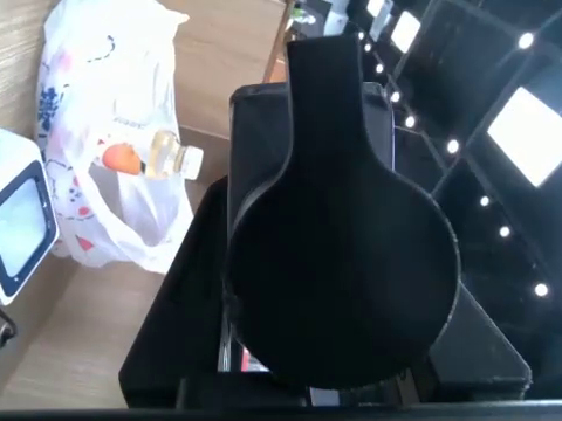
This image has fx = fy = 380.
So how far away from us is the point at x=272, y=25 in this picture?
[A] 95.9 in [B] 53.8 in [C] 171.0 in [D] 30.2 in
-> [D]
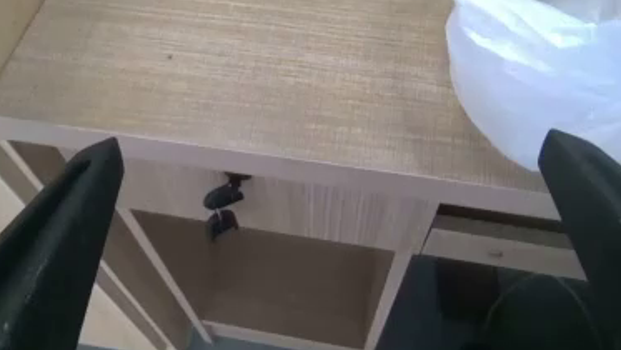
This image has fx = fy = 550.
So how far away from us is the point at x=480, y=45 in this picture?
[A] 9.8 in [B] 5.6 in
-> [A]
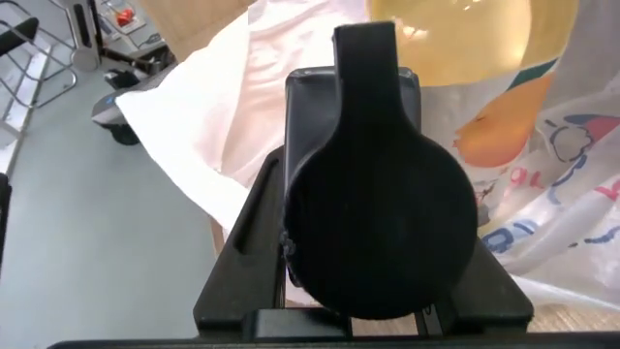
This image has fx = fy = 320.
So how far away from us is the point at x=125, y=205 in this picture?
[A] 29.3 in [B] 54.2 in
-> [B]
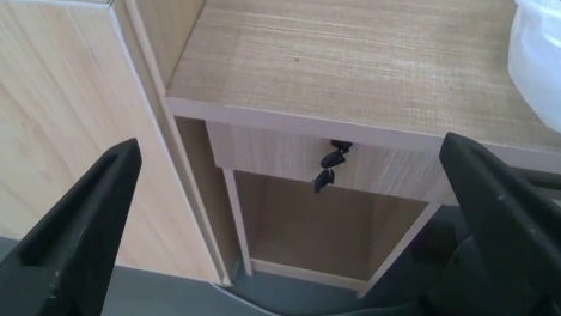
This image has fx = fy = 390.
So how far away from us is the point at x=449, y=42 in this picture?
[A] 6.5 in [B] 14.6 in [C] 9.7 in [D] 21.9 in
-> [B]
